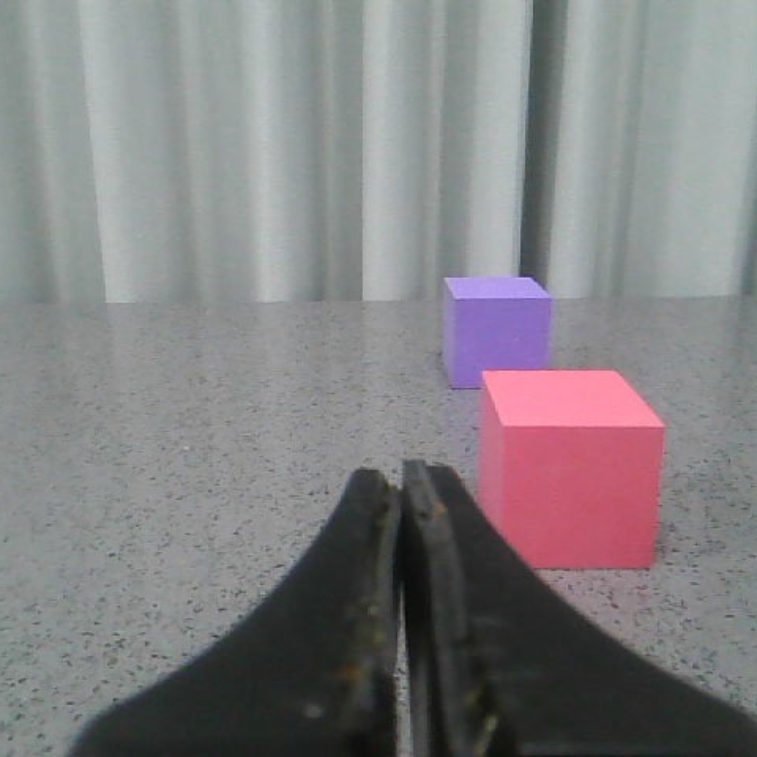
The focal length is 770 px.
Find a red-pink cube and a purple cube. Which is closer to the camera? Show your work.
Red-pink cube: at (571, 461), depth ≈ 28.9 cm
Purple cube: at (497, 319), depth ≈ 48.1 cm
Compare the depths: 28.9 < 48.1
Closer: red-pink cube
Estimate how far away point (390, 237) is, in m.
0.70
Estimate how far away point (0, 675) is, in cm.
24.7
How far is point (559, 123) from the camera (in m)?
0.69
